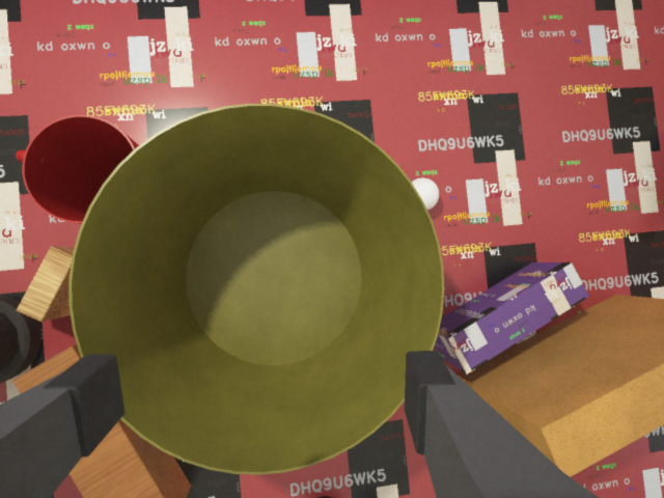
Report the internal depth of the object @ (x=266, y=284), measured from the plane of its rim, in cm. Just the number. 16.7
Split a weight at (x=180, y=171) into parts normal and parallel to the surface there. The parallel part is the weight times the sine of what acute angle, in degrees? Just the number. 83
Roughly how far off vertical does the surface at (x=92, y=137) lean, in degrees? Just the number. 2
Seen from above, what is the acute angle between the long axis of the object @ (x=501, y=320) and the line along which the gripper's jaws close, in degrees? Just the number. 28
